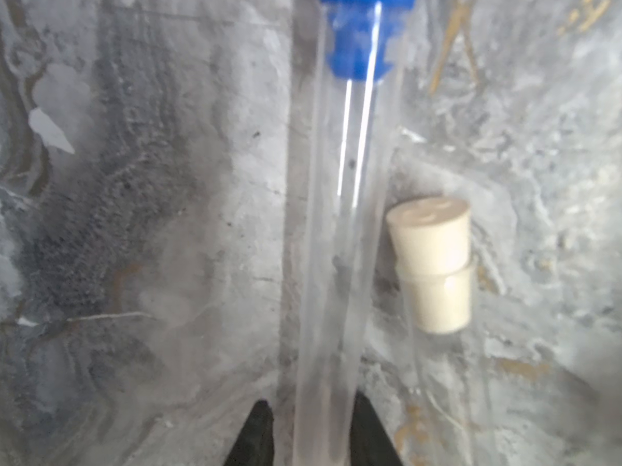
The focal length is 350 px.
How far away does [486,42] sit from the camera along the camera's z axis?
6.1 centimetres

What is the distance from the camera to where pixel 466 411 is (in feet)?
0.29

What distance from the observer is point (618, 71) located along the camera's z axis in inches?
2.33

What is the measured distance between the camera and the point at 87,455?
13.0 cm

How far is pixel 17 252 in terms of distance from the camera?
100 millimetres

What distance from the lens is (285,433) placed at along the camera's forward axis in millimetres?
106

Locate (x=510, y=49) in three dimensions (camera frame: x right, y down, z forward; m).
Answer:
(0.035, -0.030, 0.061)

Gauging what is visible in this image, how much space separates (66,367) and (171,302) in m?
0.05

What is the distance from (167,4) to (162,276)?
0.198ft

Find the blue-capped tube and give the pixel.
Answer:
(339, 221)

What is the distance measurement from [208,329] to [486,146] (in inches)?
3.16

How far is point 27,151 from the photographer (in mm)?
87

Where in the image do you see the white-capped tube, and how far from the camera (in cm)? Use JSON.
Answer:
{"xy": [433, 270], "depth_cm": 6.4}

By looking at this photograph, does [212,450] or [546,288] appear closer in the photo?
[546,288]

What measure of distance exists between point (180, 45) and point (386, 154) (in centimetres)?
4.8

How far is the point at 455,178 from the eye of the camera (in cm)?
7.1

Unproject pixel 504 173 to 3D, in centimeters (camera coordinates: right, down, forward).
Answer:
(3.8, -1.1, 6.8)

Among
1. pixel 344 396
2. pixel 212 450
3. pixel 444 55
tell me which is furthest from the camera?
pixel 212 450
